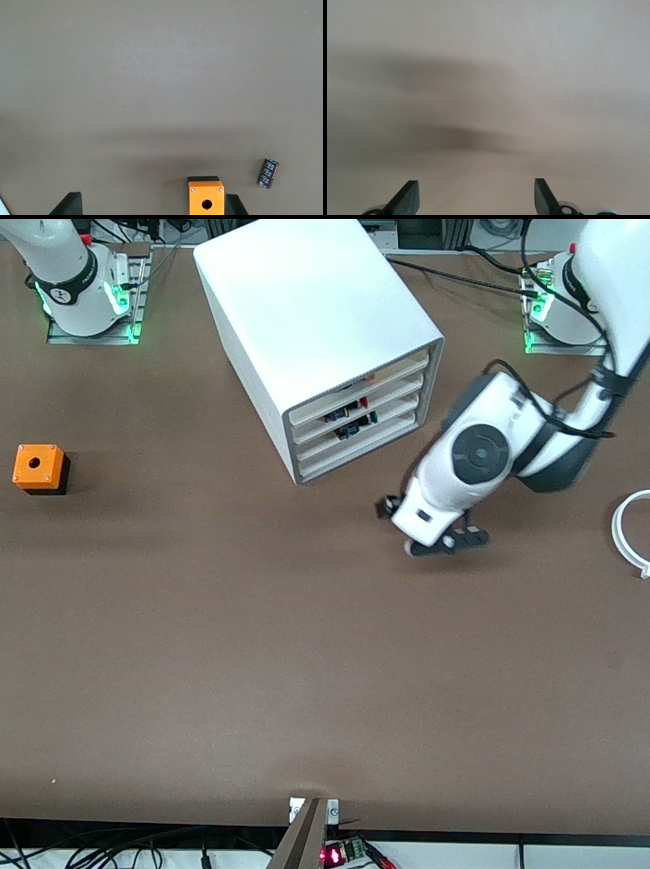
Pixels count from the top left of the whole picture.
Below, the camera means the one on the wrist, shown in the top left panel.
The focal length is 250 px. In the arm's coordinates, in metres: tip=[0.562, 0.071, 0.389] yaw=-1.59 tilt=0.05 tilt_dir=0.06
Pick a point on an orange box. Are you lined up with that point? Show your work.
Orange box: pixel (206, 200)
Going straight down, the gripper lands at: (166, 127)
Error right in the picture: about 0.086 m
Error up in the picture: about -0.156 m
Picture right, in the arm's axes = (cos(yaw), sin(yaw)) = (cos(-1.59), sin(-1.59)) = (-0.019, -1.000)
Picture up, in the arm's axes = (-sin(yaw), cos(yaw)) = (1.000, -0.019)
Move = error right * picture right + error up * picture up = 0.086 * (-0.019, -1.000) + (-0.156) * (1.000, -0.019) = (-0.158, -0.083) m
New position = tip + move = (0.562, 0.071) + (-0.158, -0.083) = (0.404, -0.012) m
Length of the move = sqrt((-0.158)^2 + (-0.083)^2) = 0.178 m
Lined up (within 0.02 m)? 0.178 >= 0.02, so no
